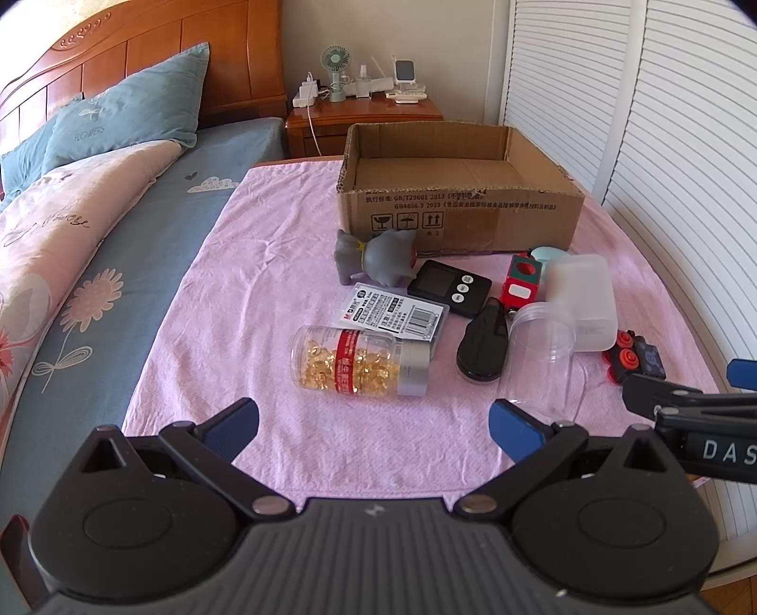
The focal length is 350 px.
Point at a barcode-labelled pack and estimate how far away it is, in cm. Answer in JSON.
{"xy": [372, 308], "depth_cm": 30.0}
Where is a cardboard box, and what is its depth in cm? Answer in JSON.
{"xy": [474, 188], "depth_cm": 30.4}
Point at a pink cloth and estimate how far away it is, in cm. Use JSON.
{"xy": [261, 276], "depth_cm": 34.9}
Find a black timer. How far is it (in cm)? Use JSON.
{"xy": [440, 283], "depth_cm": 32.2}
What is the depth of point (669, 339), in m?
0.269
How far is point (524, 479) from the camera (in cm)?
6.6
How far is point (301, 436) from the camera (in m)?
0.233
